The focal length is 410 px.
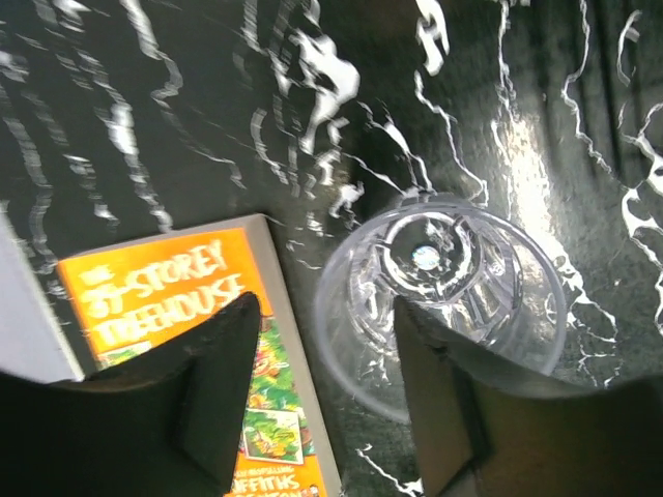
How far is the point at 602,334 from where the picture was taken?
8.51 inches

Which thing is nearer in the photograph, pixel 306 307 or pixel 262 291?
pixel 262 291

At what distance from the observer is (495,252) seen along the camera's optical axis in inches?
8.40

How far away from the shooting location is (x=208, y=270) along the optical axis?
8.66 inches

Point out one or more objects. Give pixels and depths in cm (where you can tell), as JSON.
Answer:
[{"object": "orange book", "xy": [167, 300], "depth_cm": 23.3}, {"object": "clear glass tumbler", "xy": [445, 285]}]

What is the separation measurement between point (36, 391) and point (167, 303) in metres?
0.204

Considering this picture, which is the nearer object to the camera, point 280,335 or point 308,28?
point 308,28

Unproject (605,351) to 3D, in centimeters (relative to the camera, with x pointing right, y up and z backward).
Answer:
(14.9, -5.4, -21.8)

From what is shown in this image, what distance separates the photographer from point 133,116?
0.756 ft

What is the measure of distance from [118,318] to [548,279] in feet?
0.812

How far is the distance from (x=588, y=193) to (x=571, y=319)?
6.9 cm

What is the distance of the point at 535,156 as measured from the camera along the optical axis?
197 millimetres

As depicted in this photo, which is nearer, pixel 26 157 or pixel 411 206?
pixel 411 206

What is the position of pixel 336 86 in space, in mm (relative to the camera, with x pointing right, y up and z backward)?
(2, 85, -205)

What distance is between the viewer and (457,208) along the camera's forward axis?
0.211m

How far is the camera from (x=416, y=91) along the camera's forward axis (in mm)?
199

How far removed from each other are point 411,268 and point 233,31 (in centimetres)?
15.7

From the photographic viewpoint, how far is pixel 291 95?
21.1 cm
